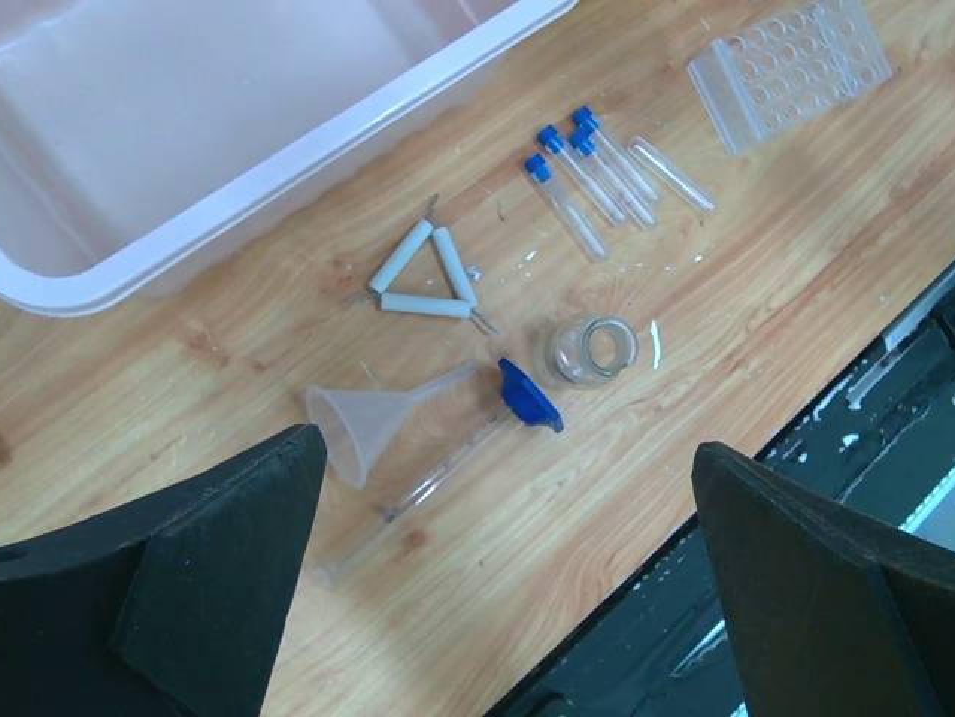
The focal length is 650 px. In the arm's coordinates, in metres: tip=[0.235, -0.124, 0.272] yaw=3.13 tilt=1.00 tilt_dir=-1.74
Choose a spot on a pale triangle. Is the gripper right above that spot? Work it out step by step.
Pale triangle: at (420, 280)
Going straight down, the gripper lands at: (409, 436)
Offset right in the image ≈ 0.003 m
Offset up in the image ≈ 0.099 m
Image right, in the arm's axes = (cos(yaw), sin(yaw)) = (cos(3.13), sin(3.13)) = (-1.000, 0.012)
Image up, in the arm's axes = (-sin(yaw), cos(yaw)) = (-0.012, -1.000)
Move = offset right × image right + offset up × image up = 0.003 × (-1.000, 0.012) + 0.099 × (-0.012, -1.000) = (-0.004, -0.099) m
Target = tip + move = (0.235, -0.124) + (-0.004, -0.099) = (0.231, -0.223) m
Length of the move = √((-0.004)² + (-0.099)²) = 0.099 m
Lined up (within 0.02 m)? 0.099 ≥ 0.02, so no
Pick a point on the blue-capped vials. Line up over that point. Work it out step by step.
Blue-capped vials: at (576, 169)
Going straight down, the gripper lands at: (409, 436)
Offset right in the image ≈ 0.106 m
Offset up in the image ≈ 0.184 m
Image right, in the arm's axes = (cos(yaw), sin(yaw)) = (cos(3.13), sin(3.13)) = (-1.000, 0.012)
Image up, in the arm's axes = (-sin(yaw), cos(yaw)) = (-0.012, -1.000)
Move = offset right × image right + offset up × image up = 0.106 × (-1.000, 0.012) + 0.184 × (-0.012, -1.000) = (-0.108, -0.183) m
Target = tip + move = (0.235, -0.124) + (-0.108, -0.183) = (0.127, -0.307) m
Length of the move = √((-0.108)² + (-0.183)²) = 0.212 m
Lined up before the move (within 0.02 m)? 0.212 ≥ 0.02, so no
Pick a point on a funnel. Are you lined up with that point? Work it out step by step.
Funnel: at (357, 426)
Going straight down, the gripper lands at: (409, 436)
Offset right in the image ≈ -0.032 m
Offset up in the image ≈ 0.006 m
Image right, in the arm's axes = (cos(yaw), sin(yaw)) = (cos(3.13), sin(3.13)) = (-1.000, 0.012)
Image up, in the arm's axes = (-sin(yaw), cos(yaw)) = (-0.012, -1.000)
Move = offset right × image right + offset up × image up = -0.032 × (-1.000, 0.012) + 0.006 × (-0.012, -1.000) = (0.032, -0.006) m
Target = tip + move = (0.235, -0.124) + (0.032, -0.006) = (0.267, -0.130) m
Length of the move = √(0.032² + (-0.006)²) = 0.033 m
Lined up (within 0.02 m)? 0.033 ≥ 0.02, so no
